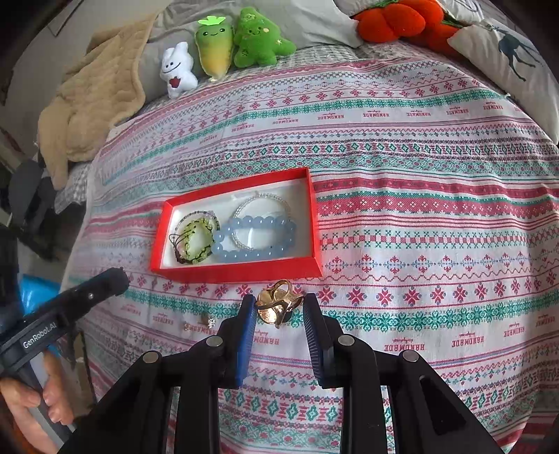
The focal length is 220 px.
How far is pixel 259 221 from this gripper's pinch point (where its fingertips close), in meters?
0.10

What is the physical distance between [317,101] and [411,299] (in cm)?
31.4

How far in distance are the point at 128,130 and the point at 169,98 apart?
0.603 feet

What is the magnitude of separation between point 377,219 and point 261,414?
22.5cm

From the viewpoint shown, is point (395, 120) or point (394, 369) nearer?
point (394, 369)

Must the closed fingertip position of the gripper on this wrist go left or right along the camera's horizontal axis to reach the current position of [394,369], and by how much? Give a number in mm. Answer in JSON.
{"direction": "right", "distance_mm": 40}

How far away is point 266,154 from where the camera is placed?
0.28 meters

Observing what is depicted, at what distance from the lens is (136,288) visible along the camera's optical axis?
0.26m

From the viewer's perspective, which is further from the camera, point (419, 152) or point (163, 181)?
point (163, 181)

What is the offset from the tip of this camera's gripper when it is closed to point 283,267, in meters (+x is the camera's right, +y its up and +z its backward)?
(0.001, 0.018, -0.055)

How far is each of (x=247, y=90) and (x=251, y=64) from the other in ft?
0.73

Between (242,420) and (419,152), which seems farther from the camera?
(419,152)

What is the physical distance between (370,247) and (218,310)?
0.565 ft

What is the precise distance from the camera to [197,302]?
9.13 inches

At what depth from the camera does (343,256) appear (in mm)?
207

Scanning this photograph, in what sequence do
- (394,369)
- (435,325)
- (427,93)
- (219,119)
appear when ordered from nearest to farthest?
1. (394,369)
2. (435,325)
3. (427,93)
4. (219,119)

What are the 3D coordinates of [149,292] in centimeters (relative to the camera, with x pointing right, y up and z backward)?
(-18.5, -6.6, -25.9)

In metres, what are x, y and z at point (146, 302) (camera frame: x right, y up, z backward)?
(-0.191, -0.081, -0.256)

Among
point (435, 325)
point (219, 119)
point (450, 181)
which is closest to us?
point (435, 325)

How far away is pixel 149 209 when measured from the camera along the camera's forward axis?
30.9 cm

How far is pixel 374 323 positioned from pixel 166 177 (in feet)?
1.22

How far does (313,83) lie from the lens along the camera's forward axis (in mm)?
295

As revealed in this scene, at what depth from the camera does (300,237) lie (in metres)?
0.19

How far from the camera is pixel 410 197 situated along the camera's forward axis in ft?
0.67

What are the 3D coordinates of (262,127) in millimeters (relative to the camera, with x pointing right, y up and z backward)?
(-29, 187, -304)

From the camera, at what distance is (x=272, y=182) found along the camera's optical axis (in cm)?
21.4

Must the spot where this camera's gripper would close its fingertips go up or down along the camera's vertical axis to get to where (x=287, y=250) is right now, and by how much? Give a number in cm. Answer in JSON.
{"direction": "up", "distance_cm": 3.2}
